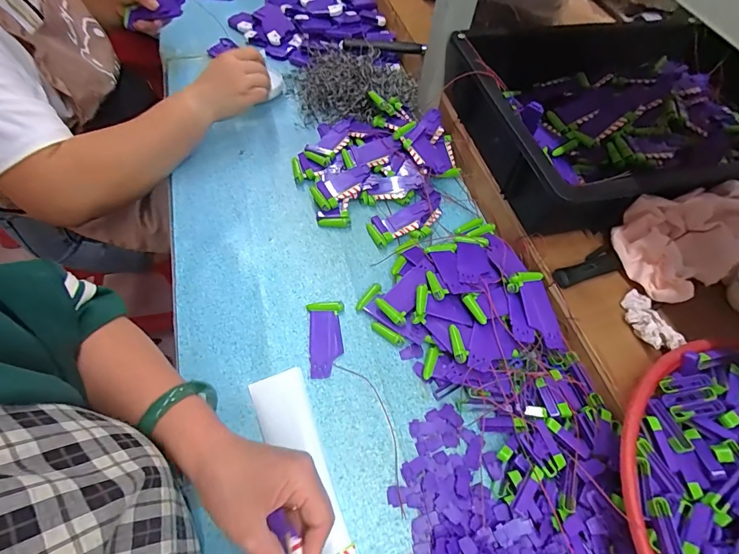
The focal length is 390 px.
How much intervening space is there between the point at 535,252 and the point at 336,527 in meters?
0.36

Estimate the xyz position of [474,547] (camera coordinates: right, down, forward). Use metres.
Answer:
(0.093, 0.240, 0.347)

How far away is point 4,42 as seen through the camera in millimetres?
469

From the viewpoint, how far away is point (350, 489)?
378 mm

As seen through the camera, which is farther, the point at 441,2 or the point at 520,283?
the point at 441,2

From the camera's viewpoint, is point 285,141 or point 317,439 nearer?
point 317,439

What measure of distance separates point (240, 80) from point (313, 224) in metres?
0.23

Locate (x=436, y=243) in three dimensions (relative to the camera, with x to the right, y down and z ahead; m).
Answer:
(0.089, -0.044, 0.518)

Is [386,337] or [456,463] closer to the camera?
[456,463]

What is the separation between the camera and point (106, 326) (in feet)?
1.17

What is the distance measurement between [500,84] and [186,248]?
444mm

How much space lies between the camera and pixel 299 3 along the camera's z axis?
0.77 meters

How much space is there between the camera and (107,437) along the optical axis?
0.26 m

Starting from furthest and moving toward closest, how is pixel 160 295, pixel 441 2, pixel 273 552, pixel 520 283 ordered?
pixel 160 295
pixel 441 2
pixel 520 283
pixel 273 552

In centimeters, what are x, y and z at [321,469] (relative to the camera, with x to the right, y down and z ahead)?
(-4.7, 19.1, 38.7)

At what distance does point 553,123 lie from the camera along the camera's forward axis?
549 mm

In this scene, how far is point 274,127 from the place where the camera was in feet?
2.13

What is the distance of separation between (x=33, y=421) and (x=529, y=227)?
1.565ft

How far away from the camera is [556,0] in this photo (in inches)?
23.73

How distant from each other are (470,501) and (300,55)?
73.5cm

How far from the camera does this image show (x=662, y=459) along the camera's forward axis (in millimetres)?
334

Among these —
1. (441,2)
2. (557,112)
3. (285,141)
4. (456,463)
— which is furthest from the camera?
(285,141)

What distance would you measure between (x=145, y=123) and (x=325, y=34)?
390 millimetres
